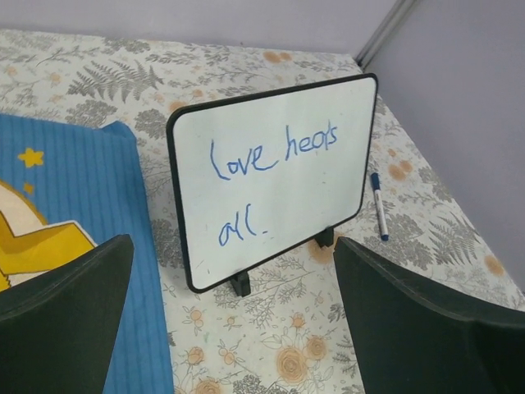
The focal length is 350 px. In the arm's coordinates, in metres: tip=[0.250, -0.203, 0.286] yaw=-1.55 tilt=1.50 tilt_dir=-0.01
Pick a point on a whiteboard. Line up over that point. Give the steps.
Whiteboard: pixel (268, 149)
Going straight down, the gripper lands at: (151, 364)
Error right in the image ≈ 0.080 m
Error up in the image ≈ 0.196 m
Image right, in the arm's axes = (cos(yaw), sin(yaw)) = (cos(-1.55), sin(-1.55)) = (0.021, -1.000)
Image up, in the arm's axes = (-sin(yaw), cos(yaw)) = (1.000, 0.021)
Move = error right * image right + error up * image up = 0.080 * (0.021, -1.000) + 0.196 * (1.000, 0.021) = (0.198, -0.076) m
Target = tip + move = (0.250, -0.203) + (0.198, -0.076) = (0.448, -0.279) m
Length of the move = sqrt(0.198^2 + (-0.076)^2) = 0.212 m
Lined up to begin with (within 0.02 m)? 0.212 >= 0.02, so no
